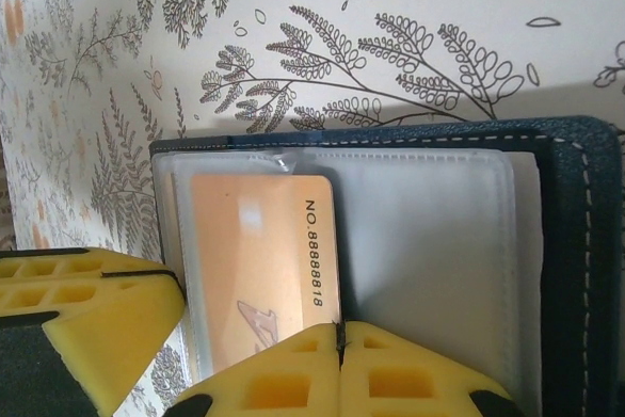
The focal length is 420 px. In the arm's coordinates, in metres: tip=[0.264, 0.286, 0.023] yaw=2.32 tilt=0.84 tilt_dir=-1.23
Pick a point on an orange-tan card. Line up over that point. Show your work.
Orange-tan card: pixel (266, 242)
Spot straight below the gripper: (373, 327)
Error right in the picture ≈ -0.024 m
Error up in the picture ≈ 0.020 m
Picture right, in the arm's axes = (cos(yaw), sin(yaw)) = (cos(2.32), sin(2.32)) = (-0.681, 0.732)
Picture up, in the arm's axes = (-sin(yaw), cos(yaw)) = (-0.732, -0.681)
Move = error right × picture right + error up × picture up = -0.024 × (-0.681, 0.732) + 0.020 × (-0.732, -0.681) = (0.002, -0.031) m
Goal = tip + move = (0.264, 0.286) + (0.002, -0.031) = (0.266, 0.255) m
Distance to move = √(0.002² + (-0.031)²) = 0.031 m
Lined up before the move (within 0.02 m)? 0.031 ≥ 0.02, so no
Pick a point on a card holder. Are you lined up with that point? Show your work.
Card holder: pixel (577, 151)
Spot straight below the gripper: (373, 327)
Error right in the picture ≈ 0.044 m
Error up in the picture ≈ 0.044 m
Picture right, in the arm's axes = (cos(yaw), sin(yaw)) = (cos(2.32), sin(2.32)) = (-0.681, 0.732)
Picture up, in the arm's axes = (-sin(yaw), cos(yaw)) = (-0.732, -0.681)
Move = error right × picture right + error up × picture up = 0.044 × (-0.681, 0.732) + 0.044 × (-0.732, -0.681) = (-0.062, 0.002) m
Goal = tip + move = (0.264, 0.286) + (-0.062, 0.002) = (0.202, 0.288) m
Distance to move = √((-0.062)² + 0.002²) = 0.062 m
Lined up (within 0.02 m)? 0.062 ≥ 0.02, so no
